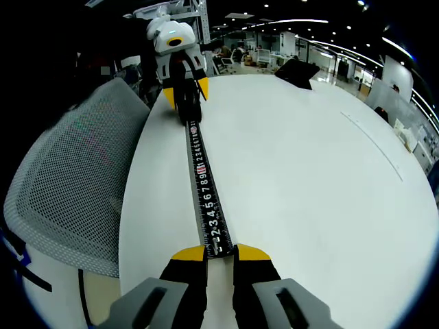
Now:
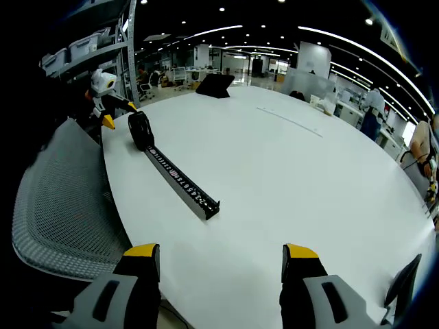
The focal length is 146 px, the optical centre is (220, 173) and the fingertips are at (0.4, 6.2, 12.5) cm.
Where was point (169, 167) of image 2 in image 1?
[200, 158]
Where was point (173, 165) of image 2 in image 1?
[205, 157]
